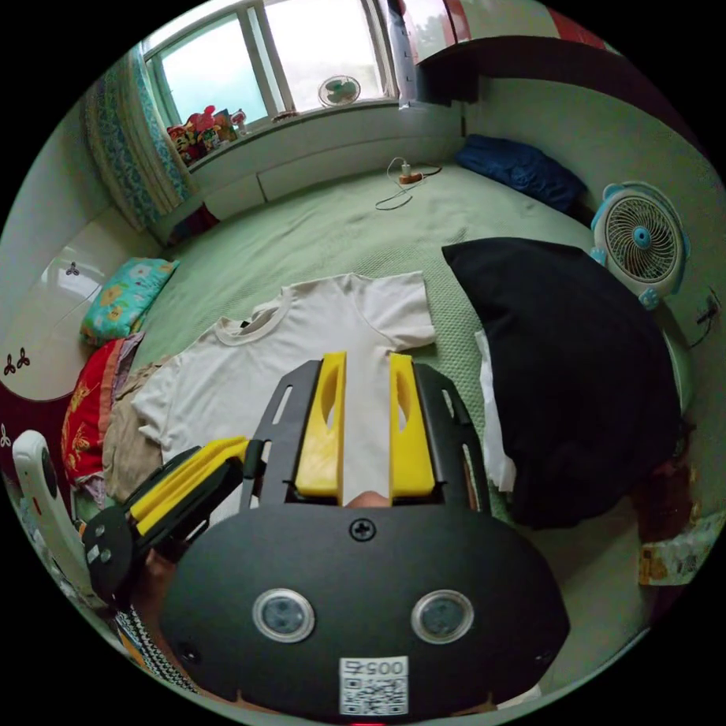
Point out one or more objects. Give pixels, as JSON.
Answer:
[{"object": "black folded cloth", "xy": [574, 373]}]

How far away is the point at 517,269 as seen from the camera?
24.2cm

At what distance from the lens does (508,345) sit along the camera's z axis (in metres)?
0.204

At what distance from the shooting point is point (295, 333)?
428 millimetres

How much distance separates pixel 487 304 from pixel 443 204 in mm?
665

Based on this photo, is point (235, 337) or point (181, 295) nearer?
point (235, 337)

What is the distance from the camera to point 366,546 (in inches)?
1.61

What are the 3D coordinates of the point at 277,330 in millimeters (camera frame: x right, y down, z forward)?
(-180, -67, 440)

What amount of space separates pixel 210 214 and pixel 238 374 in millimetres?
1473

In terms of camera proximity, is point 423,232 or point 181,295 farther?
point 181,295

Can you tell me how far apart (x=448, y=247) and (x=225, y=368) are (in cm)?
48.5

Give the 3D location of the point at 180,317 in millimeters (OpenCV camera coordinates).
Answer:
(-631, -156, 605)

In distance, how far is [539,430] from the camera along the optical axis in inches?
6.16

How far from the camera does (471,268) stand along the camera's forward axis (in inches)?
10.94

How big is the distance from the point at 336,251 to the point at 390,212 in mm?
294

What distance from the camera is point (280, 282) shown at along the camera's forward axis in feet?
1.783

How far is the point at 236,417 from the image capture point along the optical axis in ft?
1.188

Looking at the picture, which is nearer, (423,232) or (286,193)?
(423,232)
